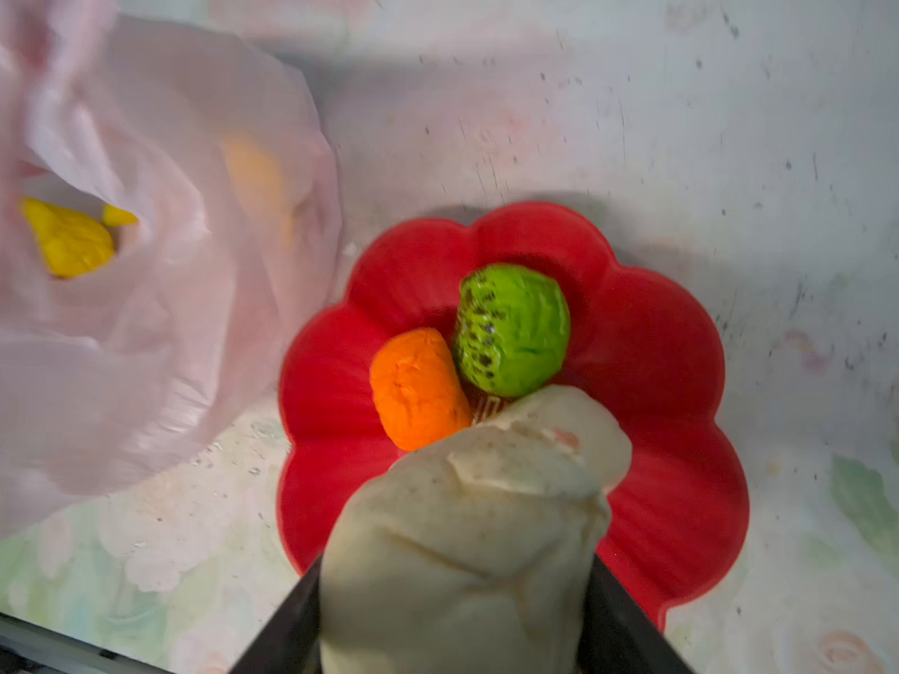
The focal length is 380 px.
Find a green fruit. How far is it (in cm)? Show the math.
Position in the image: (514, 326)
Edges: (457, 325), (569, 337)
Apparent size = sqrt((569 - 457)^2 + (337 - 325)^2) = 113 px
Real size: about 6.0 cm
Distance = focal length * real size / apparent size = 380 * 6.0 / 113 = 20.2 cm
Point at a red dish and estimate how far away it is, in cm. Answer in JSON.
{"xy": [645, 359], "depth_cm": 21.7}
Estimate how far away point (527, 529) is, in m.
0.075
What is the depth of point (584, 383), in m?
0.241
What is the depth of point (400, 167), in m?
0.301
